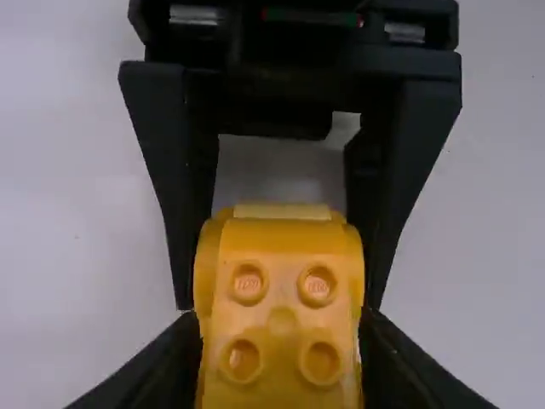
Camera frame question: should the TCP go up or down to point at the studded yellow block?

It's up.

